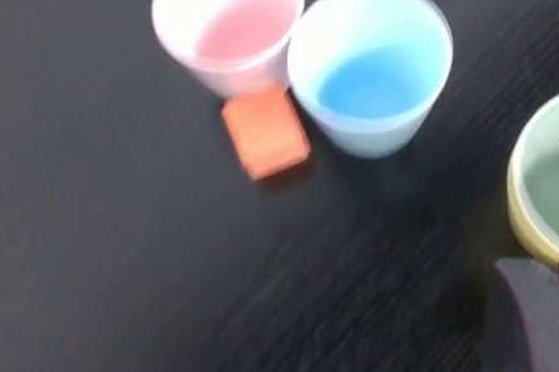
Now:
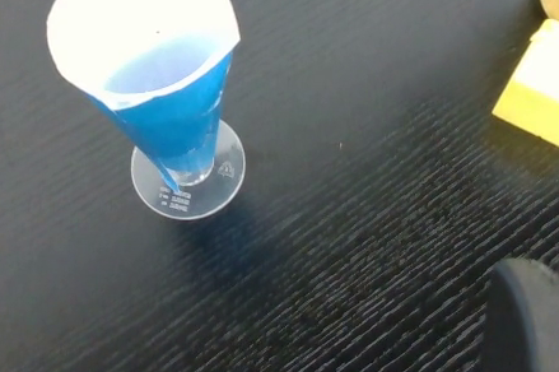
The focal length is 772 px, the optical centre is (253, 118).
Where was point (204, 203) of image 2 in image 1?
out of view
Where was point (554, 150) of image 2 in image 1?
out of view
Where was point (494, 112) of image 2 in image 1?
hidden
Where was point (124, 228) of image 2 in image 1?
out of view
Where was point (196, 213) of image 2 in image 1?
out of view
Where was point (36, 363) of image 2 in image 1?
out of view
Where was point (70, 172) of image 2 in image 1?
out of view
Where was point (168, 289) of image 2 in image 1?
out of view
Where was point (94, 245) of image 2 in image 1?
out of view
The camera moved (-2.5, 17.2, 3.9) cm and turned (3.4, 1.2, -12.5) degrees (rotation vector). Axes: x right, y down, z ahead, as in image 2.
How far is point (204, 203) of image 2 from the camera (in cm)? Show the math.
In image 1: out of view, so can't triangulate
Depth ≈ 34.6 cm
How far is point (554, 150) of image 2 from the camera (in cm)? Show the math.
In image 1: out of view, so can't triangulate
Depth ≈ 35.1 cm
